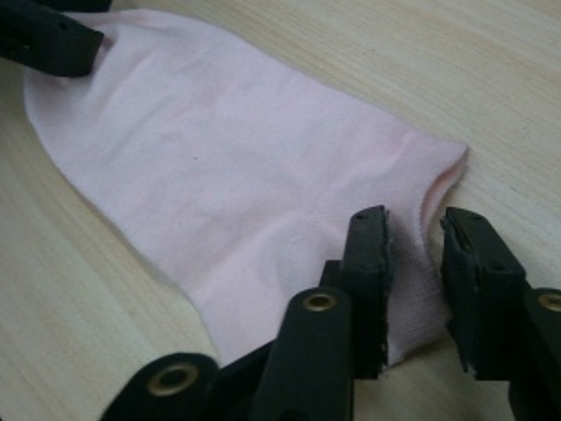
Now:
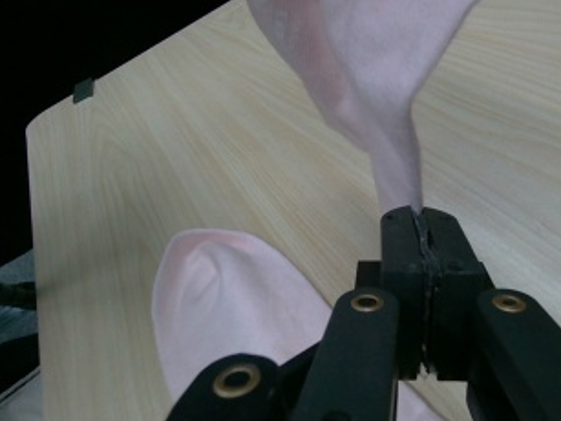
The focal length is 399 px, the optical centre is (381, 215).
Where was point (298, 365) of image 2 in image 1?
on the gripper
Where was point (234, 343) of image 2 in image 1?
[161, 129]
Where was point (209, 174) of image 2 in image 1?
out of view
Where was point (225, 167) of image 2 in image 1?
out of view
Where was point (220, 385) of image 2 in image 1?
on the gripper
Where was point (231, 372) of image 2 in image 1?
on the gripper
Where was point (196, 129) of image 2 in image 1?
out of view
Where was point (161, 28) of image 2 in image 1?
out of view
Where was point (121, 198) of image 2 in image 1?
out of view
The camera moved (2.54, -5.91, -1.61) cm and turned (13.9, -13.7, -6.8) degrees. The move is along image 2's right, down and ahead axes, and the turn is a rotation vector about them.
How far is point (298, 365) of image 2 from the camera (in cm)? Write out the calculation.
In image 1: it moves with the camera, so can't triangulate
Estimated depth ≈ 6.5 cm
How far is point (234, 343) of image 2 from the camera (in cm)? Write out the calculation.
In image 1: (161, 129)
Lens distortion: small
Corrected for the turn = (161, 129) rotated by (-13.9, 13.7, 6.8) degrees = (282, 213)
Shift in y = 213 - 343 = -130 px
Pixels from centre = 213 - 215 = -2 px
Depth = (focal length * move down - pixels from centre * move ahead) / shift = (399 * (-5.91) - (-2) * (-1.61)) / (-130) = (-2358.09 - 3.22) / (-130) = -2361.31 / (-130) = 18.2 cm
